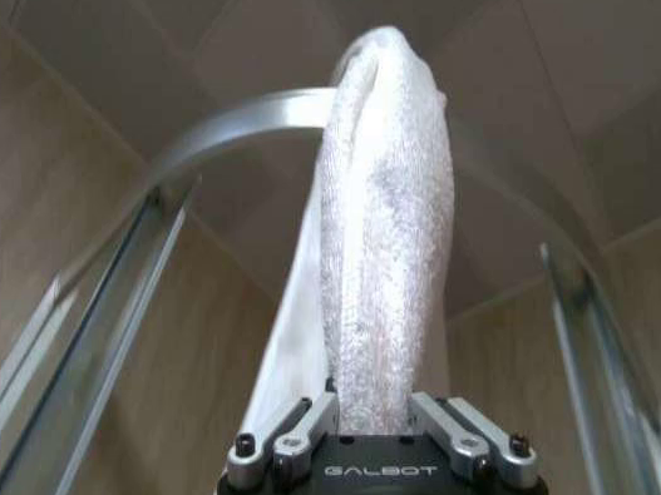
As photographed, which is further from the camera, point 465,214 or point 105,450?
point 465,214

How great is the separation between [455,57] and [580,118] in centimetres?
29.4

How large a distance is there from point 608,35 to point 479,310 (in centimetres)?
61.5

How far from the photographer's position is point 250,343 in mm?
1165

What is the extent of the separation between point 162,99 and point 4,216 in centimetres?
36.0

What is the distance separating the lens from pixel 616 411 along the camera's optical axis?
47.5 centimetres

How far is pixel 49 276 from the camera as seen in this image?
849 millimetres

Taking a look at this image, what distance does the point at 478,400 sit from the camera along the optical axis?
1071 millimetres

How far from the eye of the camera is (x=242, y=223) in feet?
3.701

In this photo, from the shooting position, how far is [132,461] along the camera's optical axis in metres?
0.847

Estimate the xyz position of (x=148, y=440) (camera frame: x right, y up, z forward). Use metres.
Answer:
(-0.389, -0.312, 0.885)

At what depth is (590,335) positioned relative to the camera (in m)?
0.549

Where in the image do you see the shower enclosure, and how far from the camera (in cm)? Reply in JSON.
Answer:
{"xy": [236, 118], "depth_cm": 54.3}

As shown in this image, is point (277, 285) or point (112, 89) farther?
point (277, 285)

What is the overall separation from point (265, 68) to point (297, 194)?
25.6 cm

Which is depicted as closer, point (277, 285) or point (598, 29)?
point (598, 29)

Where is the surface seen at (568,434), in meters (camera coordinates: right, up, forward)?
(0.541, -0.317, 0.889)

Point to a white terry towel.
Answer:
[383,238]

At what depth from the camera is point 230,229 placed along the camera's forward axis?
1.145 metres
